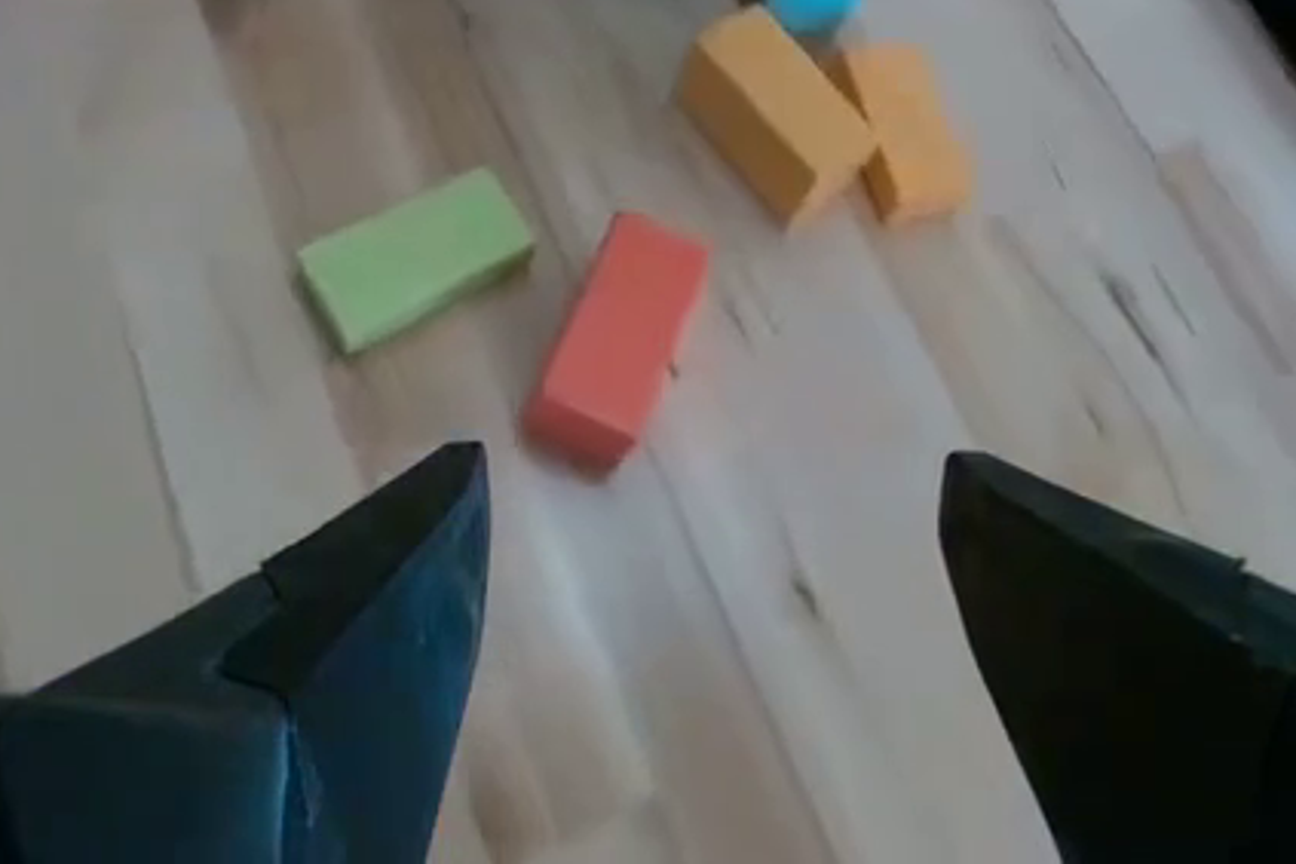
physical length of the orange block @ (598, 390) ... 7cm
the orange block @ (598, 390) real width ... 3cm
the green block @ (421, 252) grip opening ... 3cm
the orange block @ (598, 390) observed depth ... 25cm
